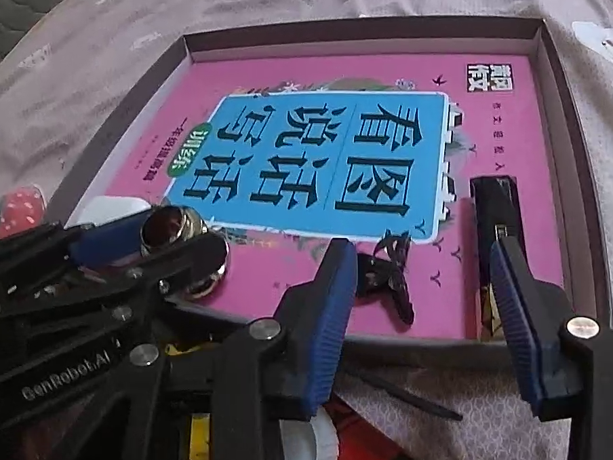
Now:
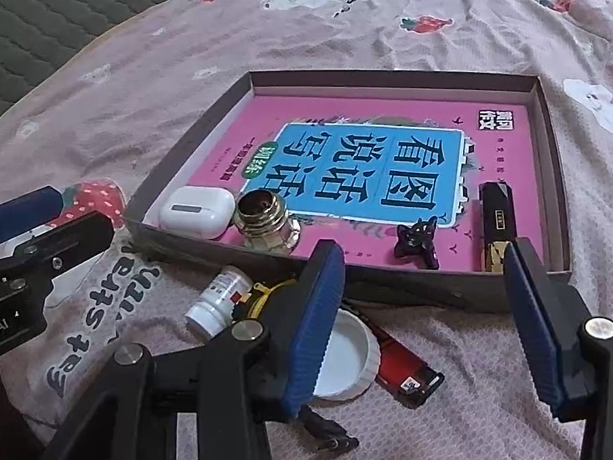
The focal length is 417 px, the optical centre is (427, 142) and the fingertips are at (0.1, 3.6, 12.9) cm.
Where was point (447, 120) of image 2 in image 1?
[426, 80]
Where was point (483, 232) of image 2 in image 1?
[477, 248]
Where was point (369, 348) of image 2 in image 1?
[319, 444]
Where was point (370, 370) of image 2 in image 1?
out of view
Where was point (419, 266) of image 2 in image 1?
[387, 310]
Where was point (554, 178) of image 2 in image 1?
[574, 162]
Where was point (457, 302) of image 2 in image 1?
[444, 360]
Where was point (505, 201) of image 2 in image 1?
[508, 210]
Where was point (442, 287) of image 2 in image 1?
[423, 345]
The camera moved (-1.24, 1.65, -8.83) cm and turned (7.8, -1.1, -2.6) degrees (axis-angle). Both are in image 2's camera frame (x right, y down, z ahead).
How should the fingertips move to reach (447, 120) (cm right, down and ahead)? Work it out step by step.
In image 1: (426, 80)
Lens distortion: small
Without the rotation = (426, 80) rotated by (-7.8, 1.1, 2.6) degrees = (435, 137)
Shift in y = 137 - 120 = 17 px
Pixels from centre = 137 - 142 = -5 px
Depth = (focal length · move down - pixels from centre · move ahead) / shift = (417 · 1.65 - (-5) · (-8.83)) / 17 = (688.05 - 44.15) / 17 = 643.9 / 17 = 37.9 cm
Right of the camera = (x - centre x) · depth / focal length = (447 - 427) · 37.9 / 417 = 1.8 cm
Down from the camera = (y - centre y) · depth / focal length = (120 - 142) · 37.9 / 417 = -2.0 cm
Offset = (right, down, depth) - fingertips = (1.8, -2.0, 37.9) - (0.1, 3.6, 12.9) = (1.7, -5.6, 25.0) cm
Between the fingers? no
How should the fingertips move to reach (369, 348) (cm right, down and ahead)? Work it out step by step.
In image 1: (319, 444)
Lens distortion: too large to triangulate
Depth by eye ≈ 18.9 cm
Right of the camera ≈ -2.9 cm
Down from the camera ≈ 10.3 cm
Offset = (right, down, depth) - fingertips = (-2.9, 10.3, 18.9) - (0.1, 3.6, 12.9) = (-3.0, 6.7, 6.0) cm
Between the fingers? no
